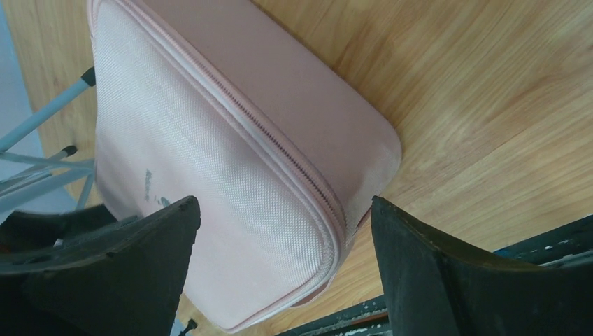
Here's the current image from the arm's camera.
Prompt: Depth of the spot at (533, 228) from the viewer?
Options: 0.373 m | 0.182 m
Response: 0.182 m

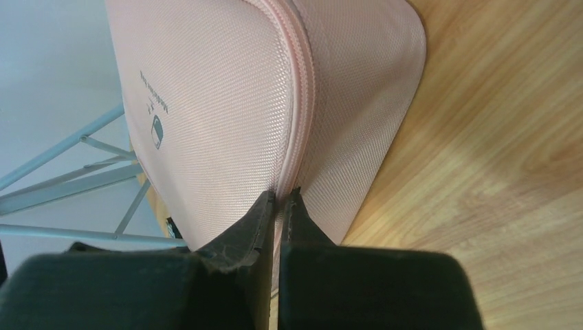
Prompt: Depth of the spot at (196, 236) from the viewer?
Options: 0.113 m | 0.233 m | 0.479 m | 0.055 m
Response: 0.233 m

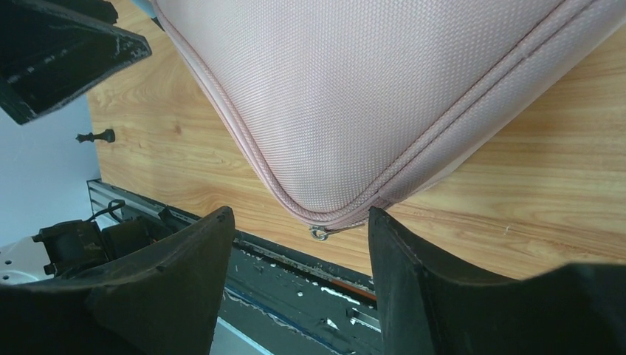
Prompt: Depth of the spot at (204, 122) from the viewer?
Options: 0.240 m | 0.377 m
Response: 0.377 m

